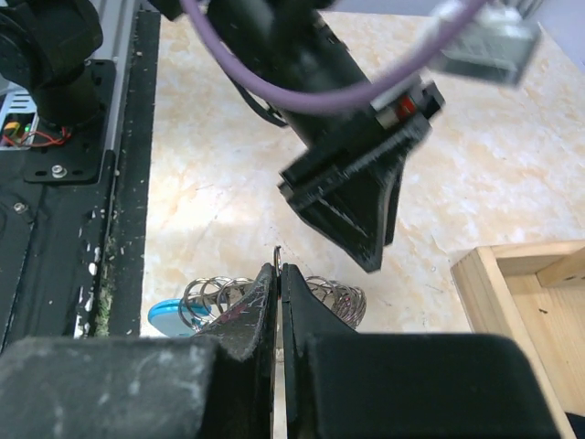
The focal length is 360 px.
camera to pixel <313, 239> distance pls
In inches, please. Return JSON.

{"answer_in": 14.8}

camera to pixel <411, 374> distance pls
In inches, please. Return JSON.

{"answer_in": 1.3}

camera to pixel <228, 95> distance pls
In inches, please. Return JSON.

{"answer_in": 18.7}

camera to pixel <10, 267> distance pls
In inches, please. Return JSON.

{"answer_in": 12.4}

camera to pixel <301, 183> distance pls
In inches, please. Return JSON.

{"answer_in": 9.2}

camera to pixel <171, 35> distance pls
In inches, please. Return JSON.

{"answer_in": 20.7}

What's the distance to pixel <53, 39> from the camera position in inches? Return JSON.

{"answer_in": 11.9}

Checking: how far is pixel <313, 239> from pixel <171, 35> in inches? Return JSON.

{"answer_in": 15.3}

